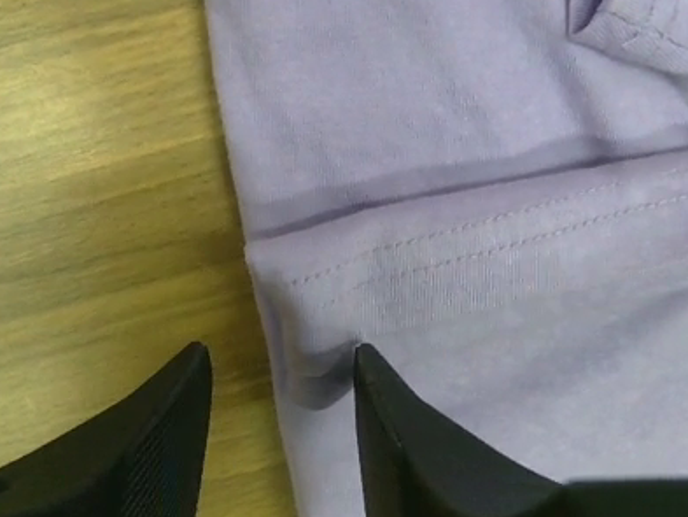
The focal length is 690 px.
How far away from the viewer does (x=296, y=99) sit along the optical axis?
14.9 centimetres

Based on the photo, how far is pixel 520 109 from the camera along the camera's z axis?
0.522 ft

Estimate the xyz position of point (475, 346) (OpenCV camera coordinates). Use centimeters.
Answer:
(3.2, 2.1, 16.8)

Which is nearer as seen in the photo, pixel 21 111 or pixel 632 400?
pixel 21 111

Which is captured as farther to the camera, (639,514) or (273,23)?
(273,23)

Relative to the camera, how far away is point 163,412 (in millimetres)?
101

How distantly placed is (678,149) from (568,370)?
59 mm

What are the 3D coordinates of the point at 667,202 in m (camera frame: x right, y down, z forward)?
(0.071, -0.012, 0.154)

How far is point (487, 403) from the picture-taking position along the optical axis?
0.574ft

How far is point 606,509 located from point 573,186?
12.7 cm

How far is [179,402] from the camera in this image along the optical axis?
0.110 meters

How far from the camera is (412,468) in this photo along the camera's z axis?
0.081 meters

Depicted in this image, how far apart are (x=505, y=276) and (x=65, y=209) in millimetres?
96

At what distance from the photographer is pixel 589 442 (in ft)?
0.609

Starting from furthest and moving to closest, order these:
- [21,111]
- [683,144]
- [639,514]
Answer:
[683,144] → [21,111] → [639,514]

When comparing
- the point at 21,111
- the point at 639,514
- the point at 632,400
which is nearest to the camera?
the point at 639,514

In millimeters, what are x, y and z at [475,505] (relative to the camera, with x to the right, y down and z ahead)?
(12, 24, 66)

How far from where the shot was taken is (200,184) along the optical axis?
153mm

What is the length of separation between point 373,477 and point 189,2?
4.04 inches

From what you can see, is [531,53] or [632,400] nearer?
[531,53]

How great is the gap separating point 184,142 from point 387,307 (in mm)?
57

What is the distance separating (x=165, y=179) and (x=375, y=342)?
59 mm

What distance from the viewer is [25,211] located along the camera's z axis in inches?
5.71
